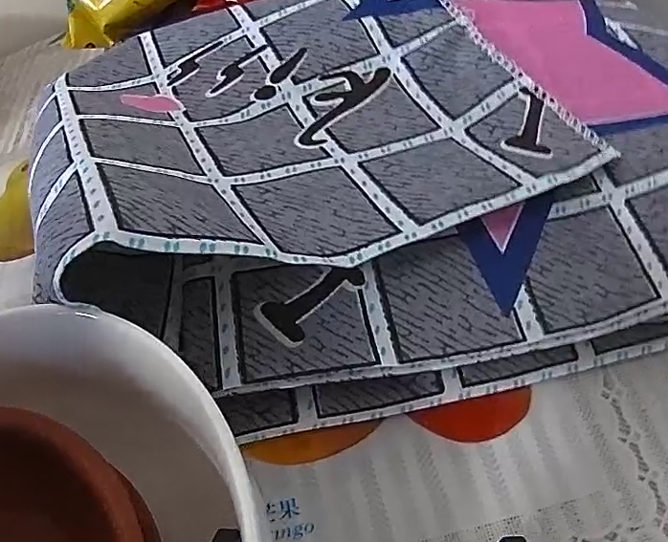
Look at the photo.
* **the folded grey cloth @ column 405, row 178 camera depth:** 17.1 cm
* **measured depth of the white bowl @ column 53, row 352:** 12.0 cm
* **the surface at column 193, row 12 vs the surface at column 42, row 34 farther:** The surface at column 42, row 34
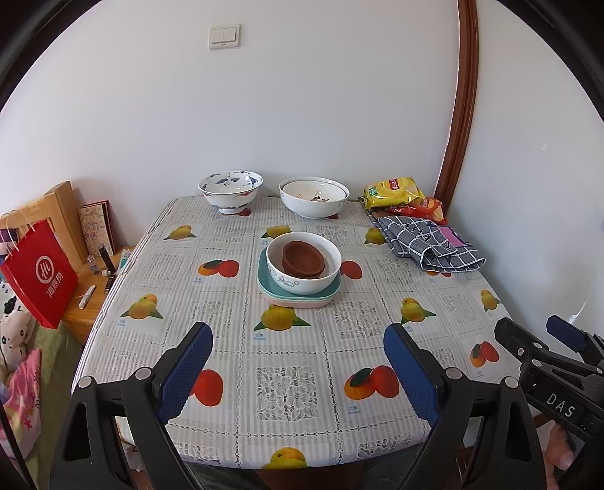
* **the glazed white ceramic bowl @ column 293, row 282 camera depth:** 33.8 cm
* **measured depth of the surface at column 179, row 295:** 37.6 cm
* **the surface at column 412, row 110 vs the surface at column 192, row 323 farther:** The surface at column 412, row 110
